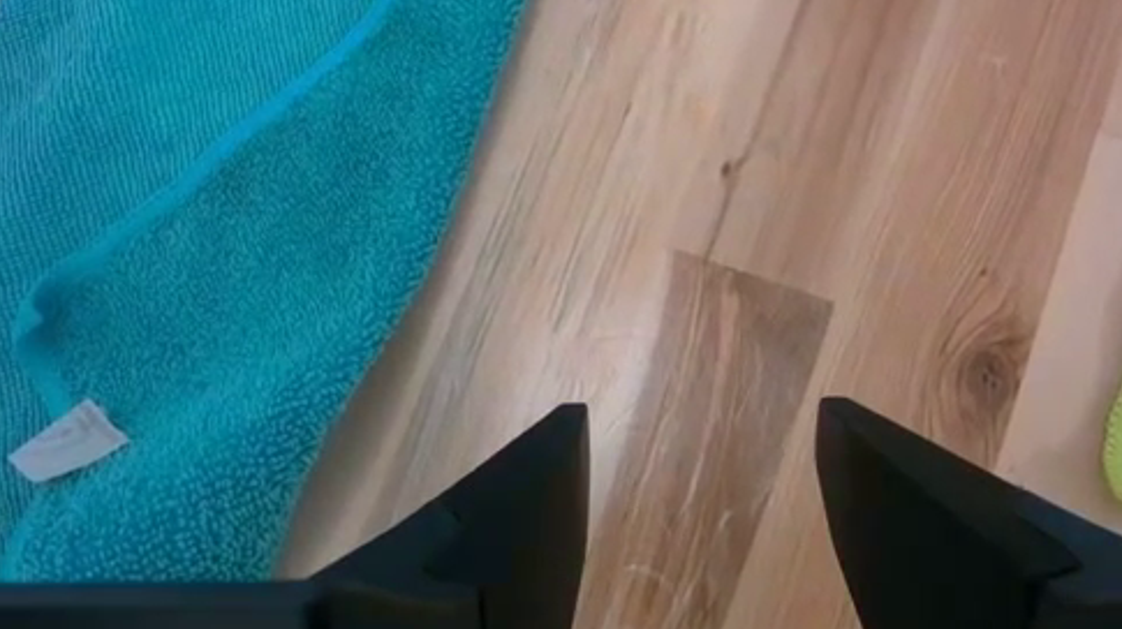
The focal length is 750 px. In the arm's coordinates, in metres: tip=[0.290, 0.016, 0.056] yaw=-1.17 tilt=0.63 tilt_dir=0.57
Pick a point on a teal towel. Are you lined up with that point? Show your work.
Teal towel: pixel (183, 227)
Spot straight below the gripper: (711, 462)
Offset right in the image ~ -0.137 m
Offset up in the image ~ 0.062 m
Image right, in the arm's axes = (cos(yaw), sin(yaw)) = (cos(-1.17), sin(-1.17)) = (0.390, -0.921)
Image up, in the arm's axes = (-sin(yaw), cos(yaw)) = (0.921, 0.390)
Move = offset right * image right + offset up * image up = -0.137 * (0.390, -0.921) + 0.062 * (0.921, 0.390) = (0.004, 0.150) m
Goal = tip + move = (0.290, 0.016) + (0.004, 0.150) = (0.294, 0.166) m
Length of the move = sqrt(0.004**2 + 0.150**2) = 0.150 m
Lined up (within 0.02 m)? 0.150 >= 0.02, so no
